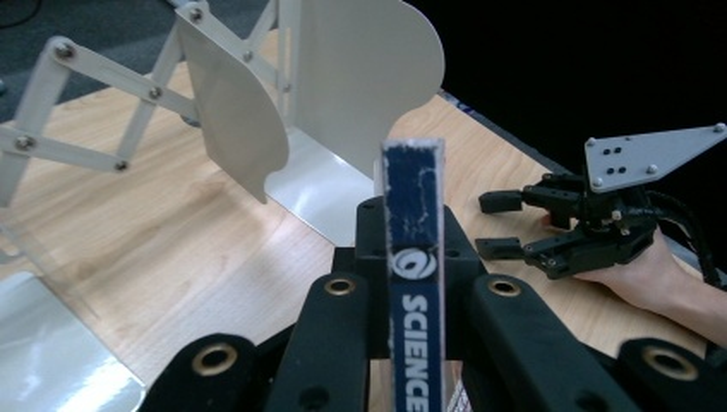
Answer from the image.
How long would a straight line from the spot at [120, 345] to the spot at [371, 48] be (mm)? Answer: Approximately 276 millimetres.
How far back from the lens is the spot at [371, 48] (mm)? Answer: Approximately 284 millimetres.
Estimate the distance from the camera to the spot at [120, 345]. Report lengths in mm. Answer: Approximately 250 millimetres.
